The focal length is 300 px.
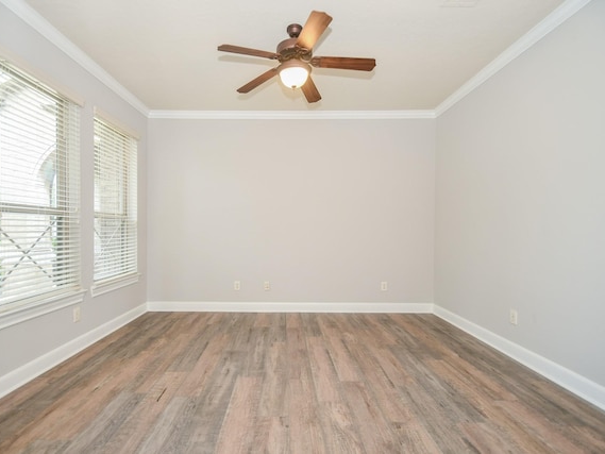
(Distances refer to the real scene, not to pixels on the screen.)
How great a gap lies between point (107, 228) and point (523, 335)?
4.16 metres

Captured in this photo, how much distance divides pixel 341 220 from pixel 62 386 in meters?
3.32

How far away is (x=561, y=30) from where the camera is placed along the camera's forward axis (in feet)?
7.54

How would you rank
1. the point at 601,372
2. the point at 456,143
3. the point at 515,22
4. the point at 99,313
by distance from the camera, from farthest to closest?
the point at 456,143, the point at 99,313, the point at 515,22, the point at 601,372

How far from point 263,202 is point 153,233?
1.56 m

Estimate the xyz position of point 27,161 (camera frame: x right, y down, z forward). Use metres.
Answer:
(-2.07, -0.49, 2.18)

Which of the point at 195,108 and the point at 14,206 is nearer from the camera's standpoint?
the point at 14,206

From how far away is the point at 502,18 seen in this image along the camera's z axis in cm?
234

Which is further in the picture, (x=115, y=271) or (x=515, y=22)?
(x=115, y=271)

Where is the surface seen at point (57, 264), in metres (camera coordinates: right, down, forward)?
(-2.09, 0.32, 2.50)

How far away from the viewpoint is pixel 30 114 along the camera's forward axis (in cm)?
220

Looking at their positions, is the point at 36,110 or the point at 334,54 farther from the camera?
the point at 334,54

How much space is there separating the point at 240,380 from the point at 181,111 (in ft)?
11.4

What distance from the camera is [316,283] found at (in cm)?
417

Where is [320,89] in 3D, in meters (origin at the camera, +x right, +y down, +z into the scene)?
(0.20, -1.56, 3.45)

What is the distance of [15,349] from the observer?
2045 millimetres

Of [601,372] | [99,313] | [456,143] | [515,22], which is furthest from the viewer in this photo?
[456,143]

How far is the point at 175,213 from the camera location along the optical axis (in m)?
4.09

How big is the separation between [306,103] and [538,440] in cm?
367

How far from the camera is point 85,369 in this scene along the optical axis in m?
2.34

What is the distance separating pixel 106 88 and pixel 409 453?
4.04m

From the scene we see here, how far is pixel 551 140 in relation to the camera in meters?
2.40

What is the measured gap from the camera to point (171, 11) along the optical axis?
217 centimetres
